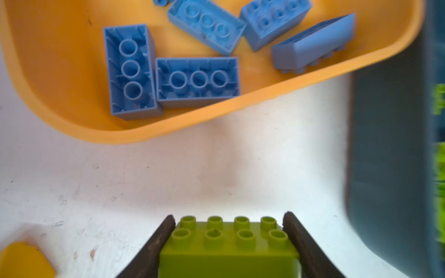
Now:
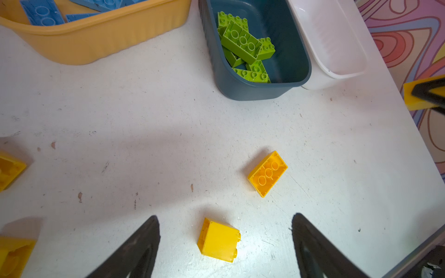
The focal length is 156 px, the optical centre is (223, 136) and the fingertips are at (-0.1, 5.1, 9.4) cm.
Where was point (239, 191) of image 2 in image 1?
out of view
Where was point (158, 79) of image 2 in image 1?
[255, 174]
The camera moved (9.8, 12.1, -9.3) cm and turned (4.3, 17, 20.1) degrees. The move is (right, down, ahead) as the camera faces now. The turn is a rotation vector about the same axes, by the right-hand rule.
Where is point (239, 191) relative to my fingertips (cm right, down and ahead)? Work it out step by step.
Match in image 1: out of view, so can't triangulate
Estimated depth: about 23.2 cm
Right of the camera: about 2.4 cm
Down from the camera: about 7.7 cm
From the fingertips = (right, down, depth) - fingertips = (2.4, 7.7, 23.2) - (-0.1, 5.1, 9.4) = (2.5, 2.6, 13.8) cm
Between the fingers? no
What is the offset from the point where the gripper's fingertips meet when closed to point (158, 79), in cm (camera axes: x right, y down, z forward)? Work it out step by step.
Match in image 1: (255, 174)
Lens distortion: small
With the camera's turn undone = (255, 174) rotated by (-4.3, -17, -20.1) degrees = (222, 180)
Shift in y = 180 - 79 = 101 px
Pixels from centre = 180 - 136 = 44 px
Depth = (focal length * move down - pixels from centre * move ahead) / shift = (156 * 12.1 - 44 * (-9.3)) / 101 = (1887.6 - (-409.2)) / 101 = 2296.8 / 101 = 22.7 cm
Right of the camera: about -9.6 cm
Down from the camera: about -7.8 cm
From the fingertips = (right, down, depth) - fingertips = (-9.6, -7.8, 22.7) - (-0.1, 5.1, 9.4) = (-9.5, -12.9, 13.3) cm
Between the fingers? no
